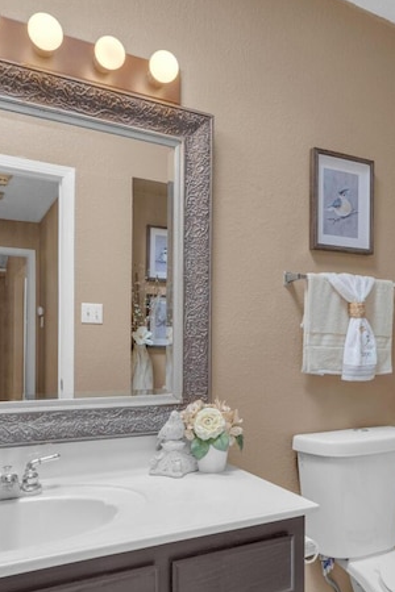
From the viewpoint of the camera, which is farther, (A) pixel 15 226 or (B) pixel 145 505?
(A) pixel 15 226

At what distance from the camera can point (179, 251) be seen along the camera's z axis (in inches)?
65.6

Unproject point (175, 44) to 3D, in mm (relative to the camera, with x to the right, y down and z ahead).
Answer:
(-50, -751, 1739)

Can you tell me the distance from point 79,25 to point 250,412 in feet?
4.02

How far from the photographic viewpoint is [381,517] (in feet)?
5.46

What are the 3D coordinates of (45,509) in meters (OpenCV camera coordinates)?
(-0.35, 0.50, 1.29)

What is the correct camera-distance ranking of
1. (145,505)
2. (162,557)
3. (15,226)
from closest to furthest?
1. (162,557)
2. (145,505)
3. (15,226)

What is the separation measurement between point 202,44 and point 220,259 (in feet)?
2.18

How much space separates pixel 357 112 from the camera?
6.58 feet

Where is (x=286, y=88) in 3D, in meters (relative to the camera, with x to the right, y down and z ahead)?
(0.31, -0.70, 1.89)

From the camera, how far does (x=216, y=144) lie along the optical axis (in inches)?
69.5

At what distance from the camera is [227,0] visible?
1.82 m

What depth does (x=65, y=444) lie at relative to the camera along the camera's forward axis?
1492mm

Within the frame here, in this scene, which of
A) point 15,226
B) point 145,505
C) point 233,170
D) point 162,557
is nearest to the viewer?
point 162,557

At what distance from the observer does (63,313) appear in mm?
1544

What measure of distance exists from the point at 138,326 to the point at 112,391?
200 millimetres

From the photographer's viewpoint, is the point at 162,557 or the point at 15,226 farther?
the point at 15,226

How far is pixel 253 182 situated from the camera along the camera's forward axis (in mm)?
1804

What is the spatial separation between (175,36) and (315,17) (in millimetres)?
553

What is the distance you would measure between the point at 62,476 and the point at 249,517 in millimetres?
614

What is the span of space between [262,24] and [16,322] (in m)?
1.24

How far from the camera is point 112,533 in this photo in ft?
3.30

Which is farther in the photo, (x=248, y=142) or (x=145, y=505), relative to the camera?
(x=248, y=142)
